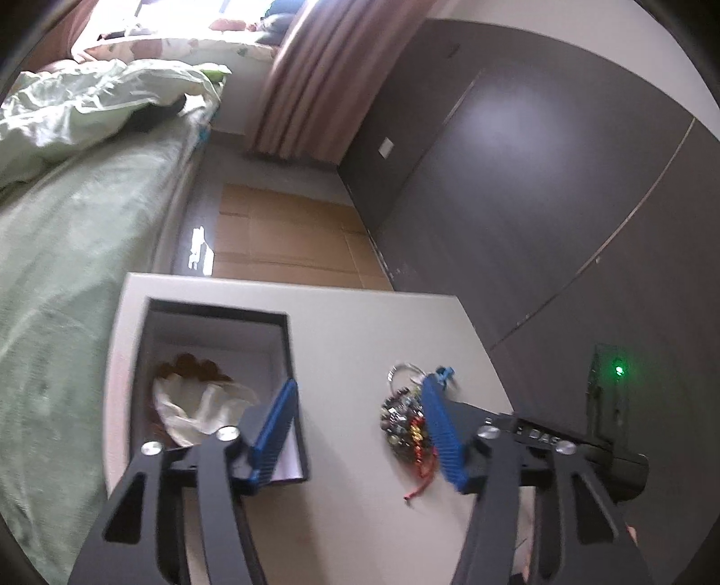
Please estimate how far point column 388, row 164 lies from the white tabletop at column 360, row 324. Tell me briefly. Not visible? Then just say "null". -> approx 111.6 cm
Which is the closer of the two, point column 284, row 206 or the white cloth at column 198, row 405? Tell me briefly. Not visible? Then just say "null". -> The white cloth at column 198, row 405, I think.
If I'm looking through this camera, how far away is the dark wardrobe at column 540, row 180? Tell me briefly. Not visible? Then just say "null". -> That's 57.8 cm.
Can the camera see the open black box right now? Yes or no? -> yes
